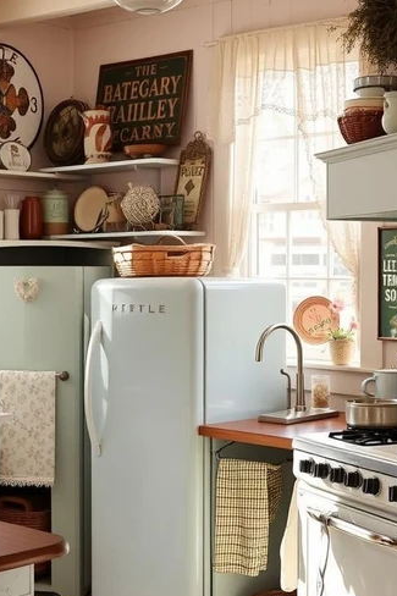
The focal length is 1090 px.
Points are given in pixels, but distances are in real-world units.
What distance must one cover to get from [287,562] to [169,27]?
2942mm

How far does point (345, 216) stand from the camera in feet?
12.7

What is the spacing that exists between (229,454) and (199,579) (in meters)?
0.50

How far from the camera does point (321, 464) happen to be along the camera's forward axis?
11.6 ft

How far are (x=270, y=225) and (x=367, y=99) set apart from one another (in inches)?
59.9

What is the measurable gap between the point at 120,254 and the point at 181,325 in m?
0.62

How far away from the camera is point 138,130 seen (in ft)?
18.5

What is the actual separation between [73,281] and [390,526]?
242cm

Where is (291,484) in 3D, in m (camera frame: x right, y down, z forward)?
(0.38, 0.76, 4.42)

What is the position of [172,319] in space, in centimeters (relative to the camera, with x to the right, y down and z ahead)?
(-10, 8, 426)

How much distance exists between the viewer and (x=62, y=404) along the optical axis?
515cm

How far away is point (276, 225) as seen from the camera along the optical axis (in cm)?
524

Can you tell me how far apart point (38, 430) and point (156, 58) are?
6.52 ft

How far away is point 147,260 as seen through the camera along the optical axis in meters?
4.61

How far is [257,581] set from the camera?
14.5 feet

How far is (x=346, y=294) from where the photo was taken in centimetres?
495

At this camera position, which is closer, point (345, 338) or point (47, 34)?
point (345, 338)

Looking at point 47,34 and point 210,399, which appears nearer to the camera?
point 210,399

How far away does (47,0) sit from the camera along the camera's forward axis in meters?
5.47

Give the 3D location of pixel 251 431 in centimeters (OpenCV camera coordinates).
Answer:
(20, 50, 406)
